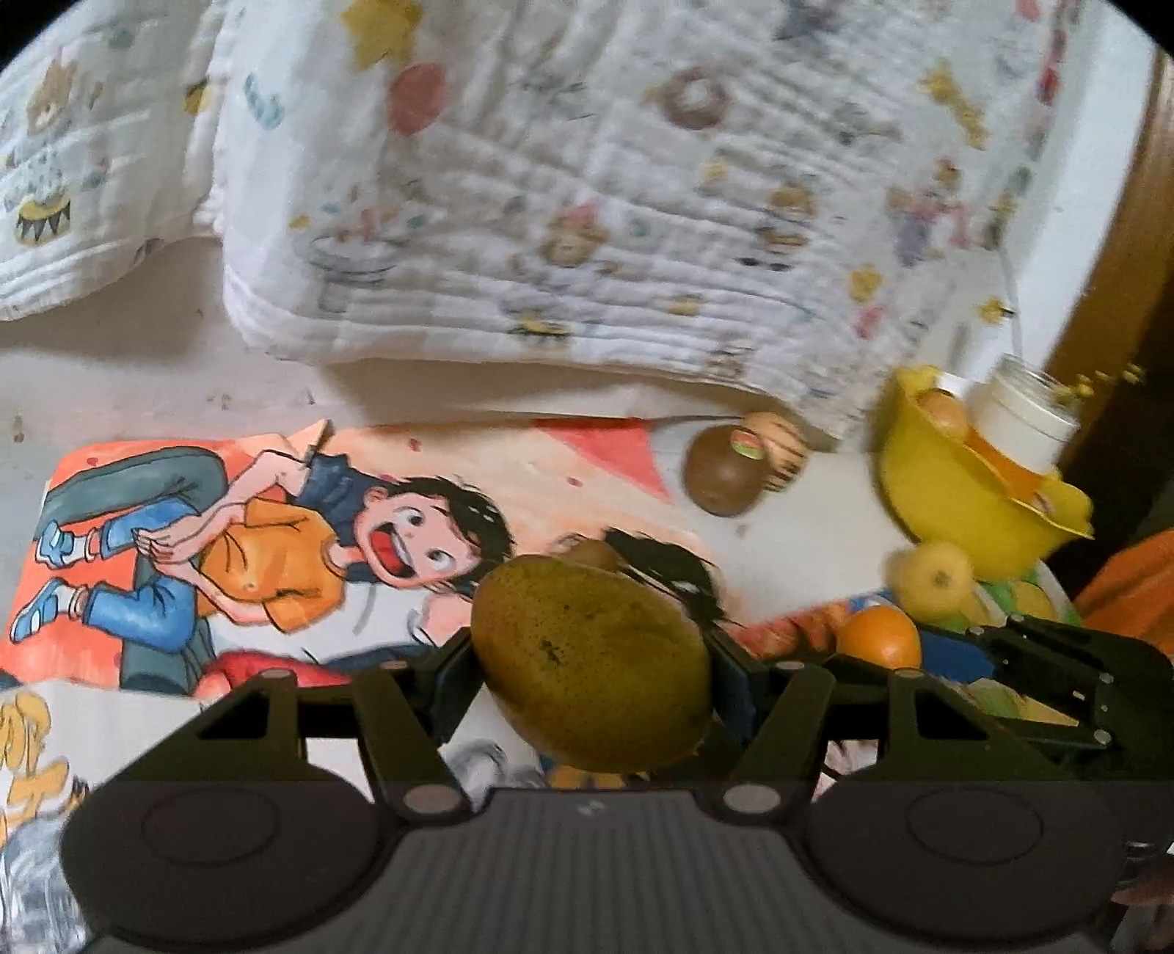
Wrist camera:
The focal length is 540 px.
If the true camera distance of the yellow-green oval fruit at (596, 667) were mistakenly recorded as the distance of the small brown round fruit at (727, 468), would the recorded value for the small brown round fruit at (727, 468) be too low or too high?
too low

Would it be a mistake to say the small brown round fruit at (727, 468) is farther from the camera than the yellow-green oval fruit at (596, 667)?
no

